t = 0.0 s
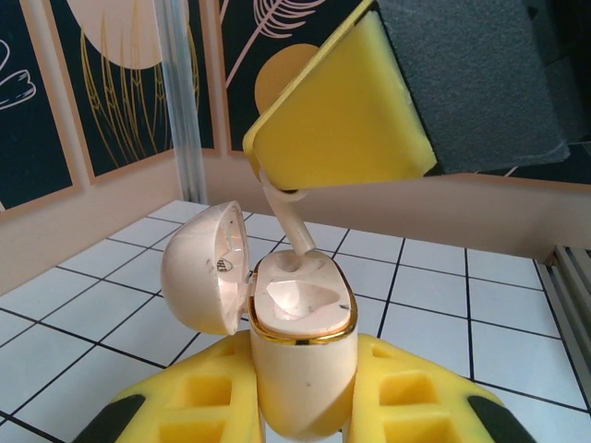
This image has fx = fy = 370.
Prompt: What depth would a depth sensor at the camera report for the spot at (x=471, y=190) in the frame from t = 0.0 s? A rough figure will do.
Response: ~64 centimetres

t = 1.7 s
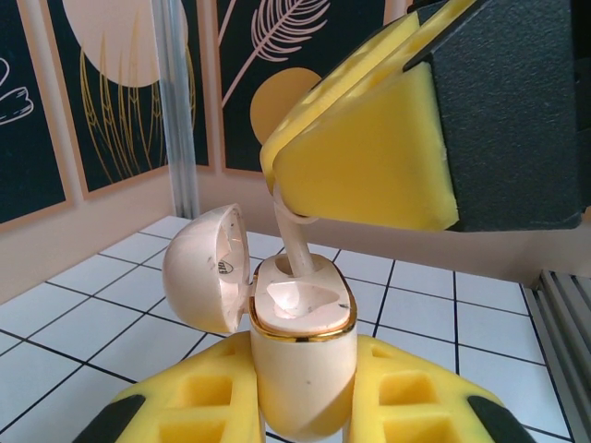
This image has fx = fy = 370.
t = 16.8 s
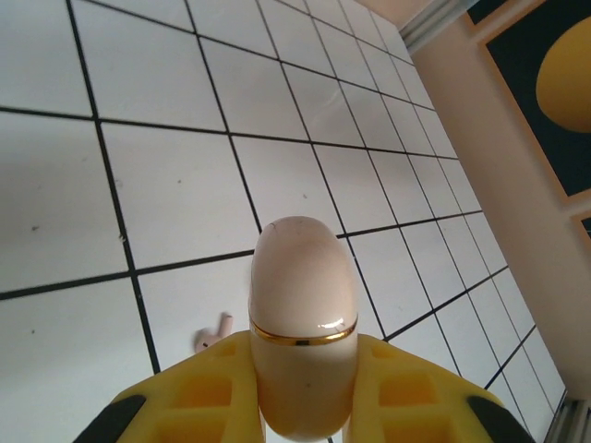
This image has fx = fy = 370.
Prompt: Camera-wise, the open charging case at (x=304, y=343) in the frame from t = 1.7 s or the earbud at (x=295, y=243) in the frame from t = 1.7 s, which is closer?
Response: the open charging case

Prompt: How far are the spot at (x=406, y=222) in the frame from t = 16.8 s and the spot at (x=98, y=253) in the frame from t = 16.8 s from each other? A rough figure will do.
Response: ~33 centimetres

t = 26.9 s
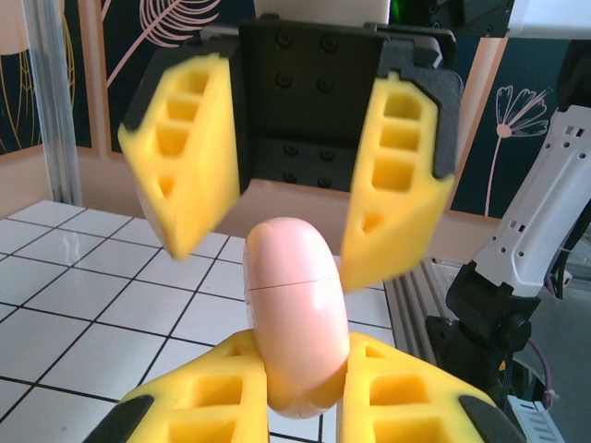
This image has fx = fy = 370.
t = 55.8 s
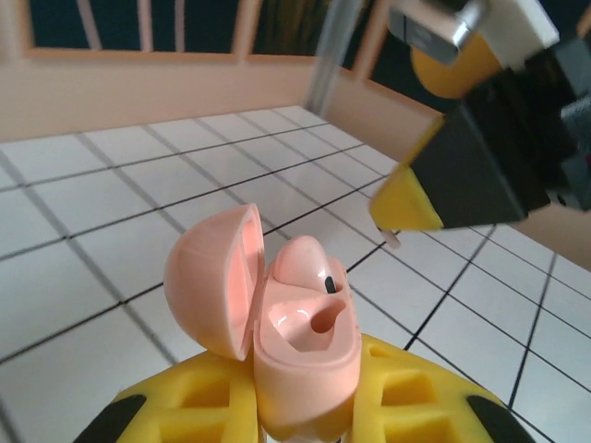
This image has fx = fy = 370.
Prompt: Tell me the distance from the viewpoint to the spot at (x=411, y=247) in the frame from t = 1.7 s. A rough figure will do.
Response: ~70 centimetres

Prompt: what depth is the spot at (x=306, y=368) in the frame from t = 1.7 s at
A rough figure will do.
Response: ~6 centimetres

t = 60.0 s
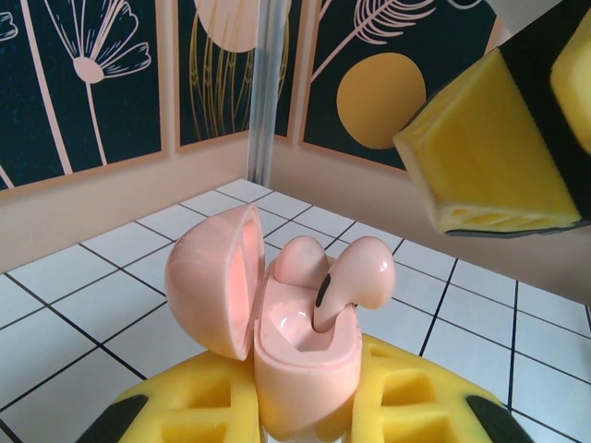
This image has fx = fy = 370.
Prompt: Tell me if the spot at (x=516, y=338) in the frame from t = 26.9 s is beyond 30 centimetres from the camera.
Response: yes

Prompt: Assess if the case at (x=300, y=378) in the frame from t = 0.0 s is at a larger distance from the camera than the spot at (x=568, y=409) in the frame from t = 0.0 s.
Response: no

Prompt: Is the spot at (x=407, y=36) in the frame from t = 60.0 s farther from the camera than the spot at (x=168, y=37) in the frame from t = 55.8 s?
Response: yes

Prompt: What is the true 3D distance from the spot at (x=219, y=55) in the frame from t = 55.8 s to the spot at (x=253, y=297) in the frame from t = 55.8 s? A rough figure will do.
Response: ~63 centimetres

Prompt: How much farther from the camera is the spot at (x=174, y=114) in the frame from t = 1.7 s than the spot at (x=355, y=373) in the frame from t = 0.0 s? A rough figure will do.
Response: 69 centimetres

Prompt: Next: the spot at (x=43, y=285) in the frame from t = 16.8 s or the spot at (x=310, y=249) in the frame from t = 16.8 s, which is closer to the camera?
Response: the spot at (x=310, y=249) in the frame from t = 16.8 s

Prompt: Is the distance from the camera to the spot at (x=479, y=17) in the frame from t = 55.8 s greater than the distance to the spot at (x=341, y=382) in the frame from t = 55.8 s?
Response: yes

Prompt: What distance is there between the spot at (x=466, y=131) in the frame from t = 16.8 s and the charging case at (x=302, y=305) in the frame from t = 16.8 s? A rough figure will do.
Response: ~73 centimetres

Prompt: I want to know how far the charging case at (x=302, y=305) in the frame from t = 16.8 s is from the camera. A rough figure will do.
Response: ~7 centimetres

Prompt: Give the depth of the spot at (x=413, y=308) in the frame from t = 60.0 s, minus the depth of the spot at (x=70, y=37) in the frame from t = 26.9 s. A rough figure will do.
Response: -16 centimetres

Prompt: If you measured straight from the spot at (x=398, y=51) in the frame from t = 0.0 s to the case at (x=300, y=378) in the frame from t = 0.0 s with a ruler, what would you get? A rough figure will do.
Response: ~6 centimetres

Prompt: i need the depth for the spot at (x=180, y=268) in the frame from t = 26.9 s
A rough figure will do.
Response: ~60 centimetres

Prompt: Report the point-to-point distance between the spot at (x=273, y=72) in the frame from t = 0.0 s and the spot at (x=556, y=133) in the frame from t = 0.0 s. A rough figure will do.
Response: ~67 centimetres

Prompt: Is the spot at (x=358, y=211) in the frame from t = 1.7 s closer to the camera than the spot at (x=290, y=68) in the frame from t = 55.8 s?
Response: yes

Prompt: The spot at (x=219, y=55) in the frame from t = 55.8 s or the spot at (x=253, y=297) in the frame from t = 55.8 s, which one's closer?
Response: the spot at (x=253, y=297) in the frame from t = 55.8 s

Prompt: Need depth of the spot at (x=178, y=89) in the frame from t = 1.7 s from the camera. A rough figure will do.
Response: ~74 centimetres

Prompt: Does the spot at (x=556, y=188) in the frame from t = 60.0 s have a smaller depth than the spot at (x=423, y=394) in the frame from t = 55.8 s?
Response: no

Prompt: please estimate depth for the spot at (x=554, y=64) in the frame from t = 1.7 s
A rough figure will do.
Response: ~7 centimetres

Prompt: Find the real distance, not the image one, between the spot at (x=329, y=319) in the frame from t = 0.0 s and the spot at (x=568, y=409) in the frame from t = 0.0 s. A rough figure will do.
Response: ~40 centimetres

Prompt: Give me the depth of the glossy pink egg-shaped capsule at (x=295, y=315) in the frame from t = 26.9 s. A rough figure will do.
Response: ~7 centimetres

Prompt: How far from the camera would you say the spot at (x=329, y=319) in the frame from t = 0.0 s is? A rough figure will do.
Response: ~7 centimetres

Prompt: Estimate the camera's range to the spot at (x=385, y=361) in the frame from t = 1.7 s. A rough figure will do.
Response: ~7 centimetres

